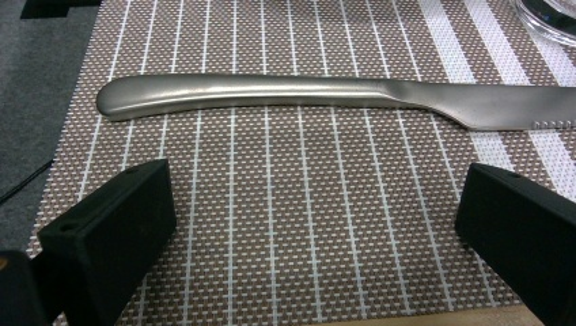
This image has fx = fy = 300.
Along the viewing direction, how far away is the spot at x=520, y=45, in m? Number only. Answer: 0.131
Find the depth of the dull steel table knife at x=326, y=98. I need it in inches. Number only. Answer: 4.4
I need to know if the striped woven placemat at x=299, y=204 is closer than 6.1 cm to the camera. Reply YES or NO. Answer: NO
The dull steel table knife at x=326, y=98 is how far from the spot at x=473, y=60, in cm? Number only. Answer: 7.0
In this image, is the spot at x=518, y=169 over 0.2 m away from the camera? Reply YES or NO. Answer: NO
